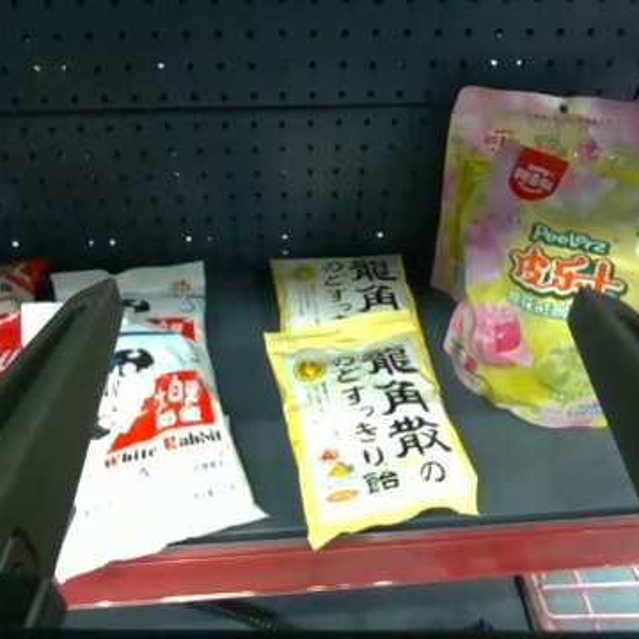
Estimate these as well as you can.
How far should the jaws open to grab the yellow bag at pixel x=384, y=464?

10.3 cm, roughly.

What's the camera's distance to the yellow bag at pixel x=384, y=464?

It's roughly 36.2 cm from the lens.

